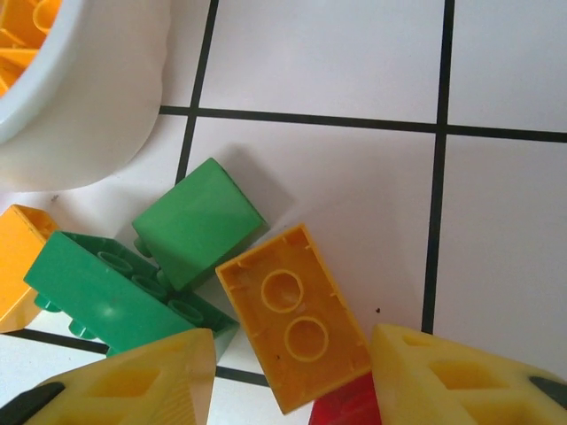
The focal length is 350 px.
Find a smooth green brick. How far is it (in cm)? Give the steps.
Position in the image: (199, 221)
Edges: (156, 260), (241, 191)
Span in the image = √((241 - 156)² + (260 - 191)²) = 109 px
True span ≈ 3.9 cm
Depth = focal length · true span / span in the image = 350 · 3.9 / 109 = 12.5 cm
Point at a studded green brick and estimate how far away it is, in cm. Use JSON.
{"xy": [106, 292], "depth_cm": 10.6}
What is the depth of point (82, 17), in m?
0.084
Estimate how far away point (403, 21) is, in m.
0.141
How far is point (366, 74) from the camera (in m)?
0.139
